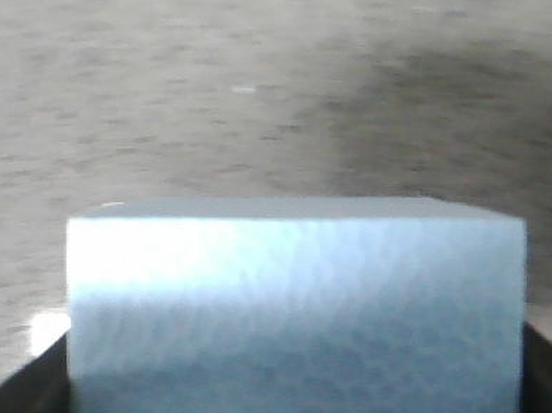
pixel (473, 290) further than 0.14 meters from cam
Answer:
No.
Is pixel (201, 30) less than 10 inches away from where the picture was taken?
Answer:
Yes.
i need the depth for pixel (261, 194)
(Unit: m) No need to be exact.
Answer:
0.22
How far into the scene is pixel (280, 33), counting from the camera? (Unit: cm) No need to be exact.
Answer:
21
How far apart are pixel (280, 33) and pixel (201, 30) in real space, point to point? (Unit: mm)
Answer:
25
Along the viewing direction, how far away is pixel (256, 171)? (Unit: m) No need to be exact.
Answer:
0.22
